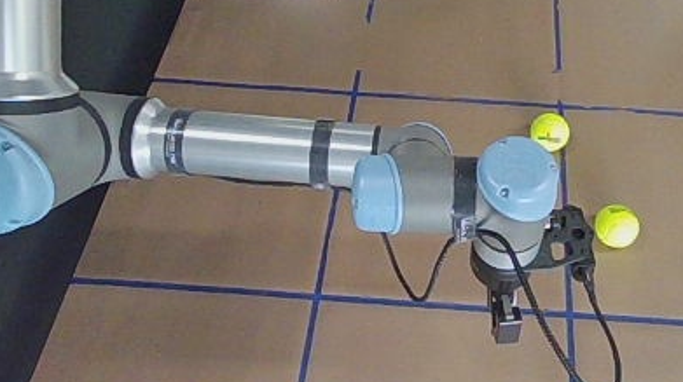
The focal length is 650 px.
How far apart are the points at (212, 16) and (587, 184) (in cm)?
84.4
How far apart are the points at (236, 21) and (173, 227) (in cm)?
47.4
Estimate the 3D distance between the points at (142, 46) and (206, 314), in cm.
69.0
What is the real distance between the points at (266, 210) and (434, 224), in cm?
58.0
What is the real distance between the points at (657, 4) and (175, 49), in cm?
102.0
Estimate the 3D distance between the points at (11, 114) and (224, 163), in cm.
21.6
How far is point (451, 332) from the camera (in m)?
0.987
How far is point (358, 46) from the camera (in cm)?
132.3
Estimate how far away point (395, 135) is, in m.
0.733
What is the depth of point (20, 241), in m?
1.044
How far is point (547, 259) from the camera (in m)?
0.700
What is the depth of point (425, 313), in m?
1.004
